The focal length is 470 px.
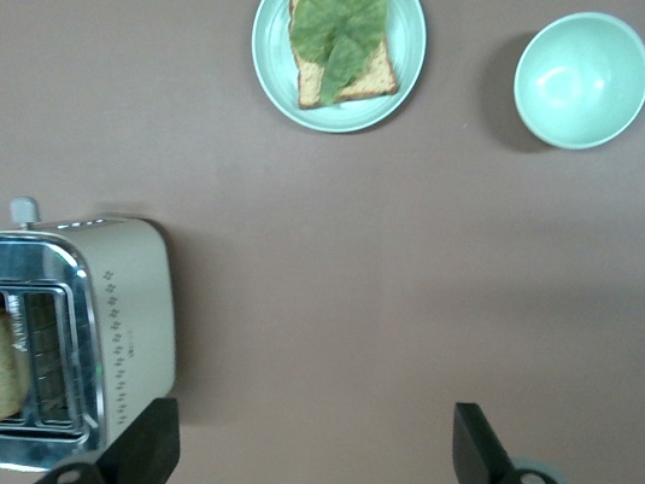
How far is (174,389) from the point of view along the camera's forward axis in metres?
0.66

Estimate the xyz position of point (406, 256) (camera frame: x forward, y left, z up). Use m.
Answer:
(0.581, -0.106, -0.018)

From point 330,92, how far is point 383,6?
0.11 metres

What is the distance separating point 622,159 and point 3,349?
2.271 feet

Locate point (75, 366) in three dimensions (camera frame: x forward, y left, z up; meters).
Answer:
(0.466, 0.242, -0.122)

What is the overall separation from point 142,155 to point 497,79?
447mm

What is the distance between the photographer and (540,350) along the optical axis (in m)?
0.57

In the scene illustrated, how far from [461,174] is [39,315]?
0.48m

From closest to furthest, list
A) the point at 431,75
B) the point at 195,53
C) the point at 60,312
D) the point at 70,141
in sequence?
the point at 60,312 → the point at 431,75 → the point at 195,53 → the point at 70,141

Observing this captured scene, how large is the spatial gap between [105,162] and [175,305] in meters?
0.21

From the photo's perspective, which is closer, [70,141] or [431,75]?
[431,75]

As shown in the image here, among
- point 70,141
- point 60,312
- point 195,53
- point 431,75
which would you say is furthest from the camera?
point 70,141

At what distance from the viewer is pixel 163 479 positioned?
0.14 metres

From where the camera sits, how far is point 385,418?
0.62m

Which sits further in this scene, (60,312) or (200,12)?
(200,12)

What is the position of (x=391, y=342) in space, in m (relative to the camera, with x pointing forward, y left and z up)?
(0.600, -0.090, -0.130)

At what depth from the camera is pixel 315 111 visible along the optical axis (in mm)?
562

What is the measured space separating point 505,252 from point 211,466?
50.1cm

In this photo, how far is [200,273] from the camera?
62.4cm

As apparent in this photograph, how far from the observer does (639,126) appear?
0.52 meters

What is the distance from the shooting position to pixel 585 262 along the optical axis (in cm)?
55.0

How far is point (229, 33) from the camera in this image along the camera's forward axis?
0.57 meters

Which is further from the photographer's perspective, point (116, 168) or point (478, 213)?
point (116, 168)
